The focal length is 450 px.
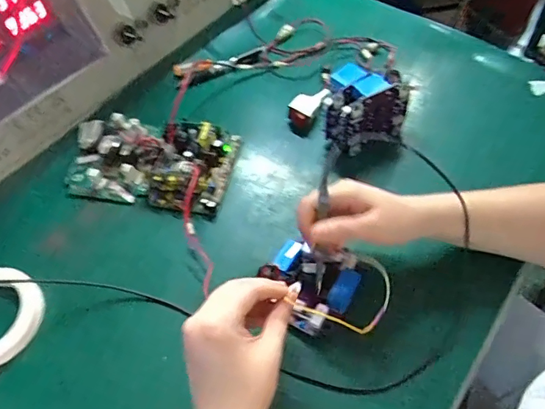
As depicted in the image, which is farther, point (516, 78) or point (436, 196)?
point (516, 78)

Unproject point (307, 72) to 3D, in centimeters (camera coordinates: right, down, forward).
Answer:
(5.1, -19.3, 66.4)

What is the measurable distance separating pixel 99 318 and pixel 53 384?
7.4 cm

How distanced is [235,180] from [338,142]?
5.39 inches

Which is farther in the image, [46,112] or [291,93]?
[291,93]

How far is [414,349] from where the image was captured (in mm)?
425

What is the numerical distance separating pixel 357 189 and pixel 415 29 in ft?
1.45

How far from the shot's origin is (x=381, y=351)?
42.7 centimetres

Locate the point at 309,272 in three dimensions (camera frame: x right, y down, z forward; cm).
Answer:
(3.7, 6.8, 45.1)

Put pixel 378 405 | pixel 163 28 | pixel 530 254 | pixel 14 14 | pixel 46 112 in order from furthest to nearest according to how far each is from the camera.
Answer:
pixel 163 28 > pixel 46 112 > pixel 14 14 > pixel 530 254 > pixel 378 405

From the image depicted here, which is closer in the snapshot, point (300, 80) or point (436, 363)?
point (436, 363)

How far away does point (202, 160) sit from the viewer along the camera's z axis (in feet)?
1.85

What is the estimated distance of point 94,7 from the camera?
572mm

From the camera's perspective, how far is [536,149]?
0.63 m

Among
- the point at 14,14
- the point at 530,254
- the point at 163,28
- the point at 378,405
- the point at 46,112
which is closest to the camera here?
the point at 378,405

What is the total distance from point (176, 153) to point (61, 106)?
0.15 metres

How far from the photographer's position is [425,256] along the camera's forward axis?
18.76 inches

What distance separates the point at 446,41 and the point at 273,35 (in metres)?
0.28

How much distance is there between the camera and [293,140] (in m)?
0.60

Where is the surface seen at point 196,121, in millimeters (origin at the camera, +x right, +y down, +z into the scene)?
(-95, -104, 577)

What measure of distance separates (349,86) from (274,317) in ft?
0.97

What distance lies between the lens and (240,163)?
578mm

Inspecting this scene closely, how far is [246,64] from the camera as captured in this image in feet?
2.21
